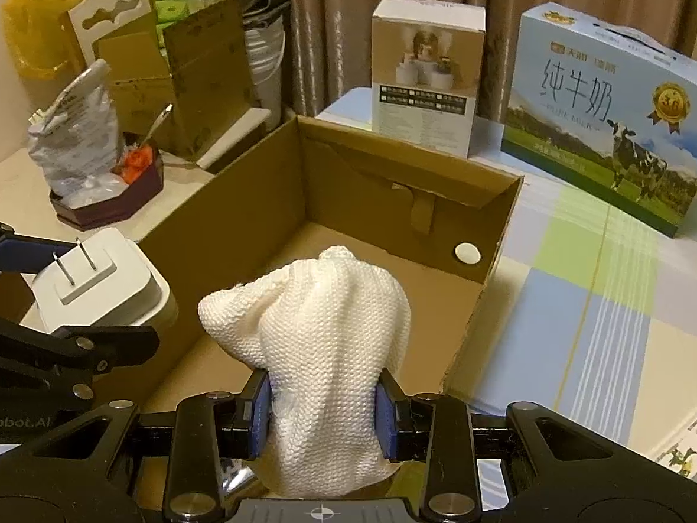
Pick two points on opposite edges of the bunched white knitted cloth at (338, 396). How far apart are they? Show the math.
Real size ≈ 7.4 cm
Endpoints: (286, 264), (373, 485)
Size in the image = √((373 - 286)² + (485 - 264)²) = 238 px
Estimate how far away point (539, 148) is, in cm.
51.6
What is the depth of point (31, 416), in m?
0.102
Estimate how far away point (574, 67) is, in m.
0.415
